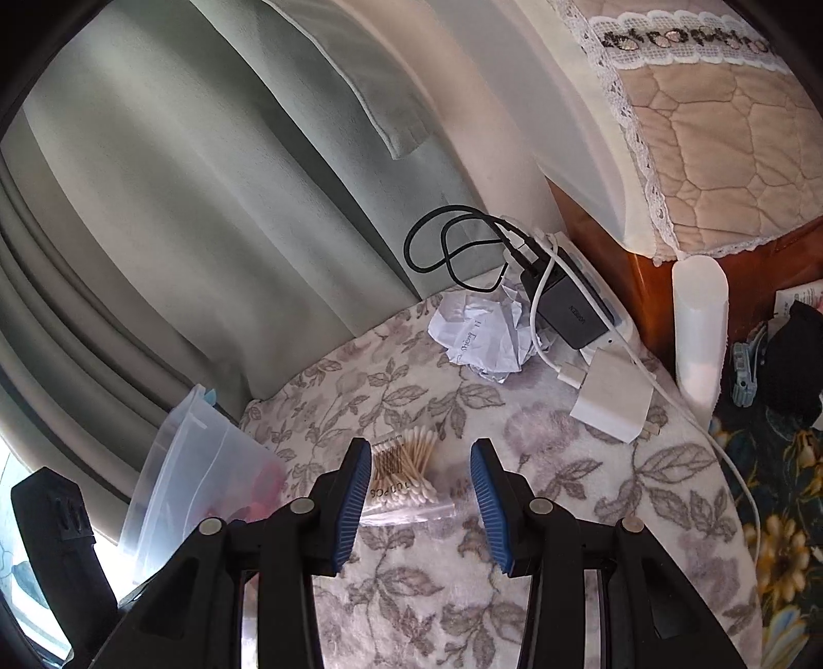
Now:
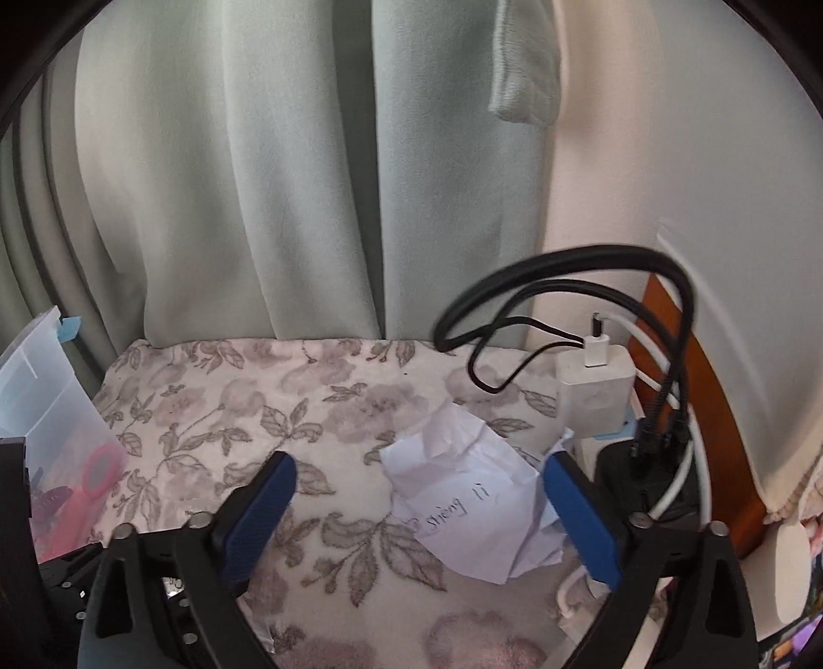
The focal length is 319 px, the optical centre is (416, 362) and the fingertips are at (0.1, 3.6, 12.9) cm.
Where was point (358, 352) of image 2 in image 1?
[410, 316]
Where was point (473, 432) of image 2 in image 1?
[463, 300]
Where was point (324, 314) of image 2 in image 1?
[378, 303]
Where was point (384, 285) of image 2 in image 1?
[403, 269]
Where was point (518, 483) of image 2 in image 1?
[491, 310]
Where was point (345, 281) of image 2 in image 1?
[379, 278]
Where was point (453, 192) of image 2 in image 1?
[408, 198]
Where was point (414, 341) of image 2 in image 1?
[440, 292]
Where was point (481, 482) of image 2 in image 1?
[477, 320]
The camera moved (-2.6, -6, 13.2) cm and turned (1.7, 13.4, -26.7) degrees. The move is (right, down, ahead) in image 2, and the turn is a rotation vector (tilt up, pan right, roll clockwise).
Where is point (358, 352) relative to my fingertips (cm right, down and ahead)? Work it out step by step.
Same point in image 1: (410, 316)
Lens distortion: small
Without the rotation = (410, 316) rotated by (-1.7, -13.4, 26.7) degrees = (357, 309)
Shift in y = 309 - 352 = -43 px
Pixels from centre = 309 - 362 = -53 px
Depth = (focal length * move down - pixels from centre * move ahead) / shift = (319 * (-6) - (-53) * 13.2) / (-43) = (-1914 - (-699.6)) / (-43) = -1214.4 / (-43) = 28.2 cm
Right of the camera = (x - centre x) * depth / focal length = (358 - 416) * 28.2 / 319 = -5.1 cm
Down from the camera = (y - centre y) * depth / focal length = (352 - 362) * 28.2 / 319 = -0.9 cm
Offset = (right, down, depth) - fingertips = (-5.1, -0.9, 28.2) - (0.1, 3.6, 12.9) = (-5.2, -4.5, 15.3) cm
Would the fingertips close on that exact spot? no
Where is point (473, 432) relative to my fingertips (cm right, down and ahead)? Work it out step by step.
Same point in image 1: (463, 300)
Lens distortion: small
Without the rotation = (463, 300) rotated by (-1.7, -13.4, 26.7) degrees = (411, 321)
Shift in y = 321 - 432 = -111 px
Pixels from centre = 321 - 362 = -41 px
Depth = (focal length * move down - pixels from centre * move ahead) / shift = (319 * (-6) - (-41) * 13.2) / (-111) = (-1914 - (-541.2)) / (-111) = -1372.8 / (-111) = 12.4 cm
Right of the camera = (x - centre x) * depth / focal length = (473 - 416) * 12.4 / 319 = 2.2 cm
Down from the camera = (y - centre y) * depth / focal length = (432 - 362) * 12.4 / 319 = 2.7 cm
Offset = (right, down, depth) - fingertips = (2.2, 2.7, 12.4) - (0.1, 3.6, 12.9) = (2.1, -0.9, -0.5) cm
Would the fingertips close on that exact spot? maybe
